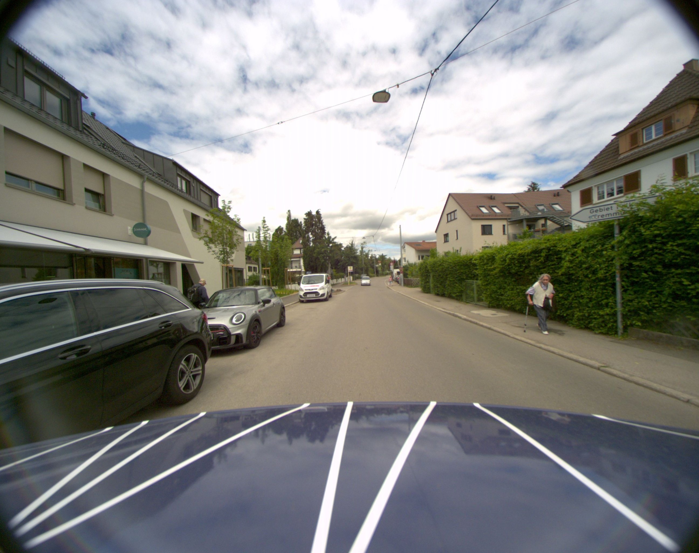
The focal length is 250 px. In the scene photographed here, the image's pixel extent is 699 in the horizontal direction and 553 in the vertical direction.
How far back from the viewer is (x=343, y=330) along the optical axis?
7.87m

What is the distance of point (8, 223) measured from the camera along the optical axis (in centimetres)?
714

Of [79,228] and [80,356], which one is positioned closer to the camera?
[80,356]

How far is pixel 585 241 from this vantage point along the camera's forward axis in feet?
19.5

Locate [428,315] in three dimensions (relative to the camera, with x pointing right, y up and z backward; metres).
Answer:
(3.45, -1.58, -10.83)

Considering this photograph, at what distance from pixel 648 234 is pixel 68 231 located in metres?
16.4

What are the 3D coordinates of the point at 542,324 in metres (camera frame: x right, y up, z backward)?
(4.79, -1.12, -6.13)

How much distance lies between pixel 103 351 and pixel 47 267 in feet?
50.8

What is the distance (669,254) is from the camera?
4.51 m

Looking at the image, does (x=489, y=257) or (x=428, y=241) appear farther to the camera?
(x=428, y=241)

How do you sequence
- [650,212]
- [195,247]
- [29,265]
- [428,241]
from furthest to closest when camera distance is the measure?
[428,241] → [195,247] → [29,265] → [650,212]

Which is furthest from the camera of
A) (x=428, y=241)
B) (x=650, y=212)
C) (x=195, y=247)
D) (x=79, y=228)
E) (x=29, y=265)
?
(x=428, y=241)

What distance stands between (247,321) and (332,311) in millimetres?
6708

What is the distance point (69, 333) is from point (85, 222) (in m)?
11.0

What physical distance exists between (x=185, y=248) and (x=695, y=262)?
20423 mm

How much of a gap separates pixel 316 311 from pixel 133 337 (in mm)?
9986

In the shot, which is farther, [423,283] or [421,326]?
[423,283]

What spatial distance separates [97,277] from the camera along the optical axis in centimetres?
1047

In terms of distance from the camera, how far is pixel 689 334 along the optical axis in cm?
439

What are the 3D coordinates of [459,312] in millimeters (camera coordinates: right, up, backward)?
(4891, -1502, -11014)

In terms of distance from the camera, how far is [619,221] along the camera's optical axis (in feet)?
17.2

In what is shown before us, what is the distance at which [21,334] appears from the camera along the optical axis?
6.32ft

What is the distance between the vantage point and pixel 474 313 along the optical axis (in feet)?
33.2
